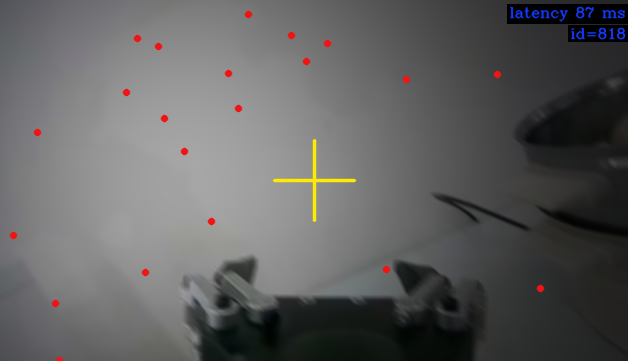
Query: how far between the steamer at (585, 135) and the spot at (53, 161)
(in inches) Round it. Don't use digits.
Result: Thirty-one inches.
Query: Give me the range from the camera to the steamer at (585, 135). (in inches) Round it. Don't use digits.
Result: Sixteen inches.
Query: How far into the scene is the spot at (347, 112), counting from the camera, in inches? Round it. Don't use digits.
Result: Twenty-five inches.
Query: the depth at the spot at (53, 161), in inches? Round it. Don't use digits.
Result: Twenty-three inches.
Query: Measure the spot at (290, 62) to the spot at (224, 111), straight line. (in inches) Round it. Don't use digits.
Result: Six inches.
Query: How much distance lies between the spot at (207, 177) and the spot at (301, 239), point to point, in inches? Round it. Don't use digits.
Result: Eight inches.
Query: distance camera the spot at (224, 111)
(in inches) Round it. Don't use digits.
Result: Twenty-four inches.
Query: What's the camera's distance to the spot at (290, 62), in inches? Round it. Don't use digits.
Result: Twenty-four inches.
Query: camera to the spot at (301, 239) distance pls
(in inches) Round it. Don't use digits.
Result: Twenty-six inches.
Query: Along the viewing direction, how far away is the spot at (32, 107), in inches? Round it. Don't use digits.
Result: Twenty-two inches.
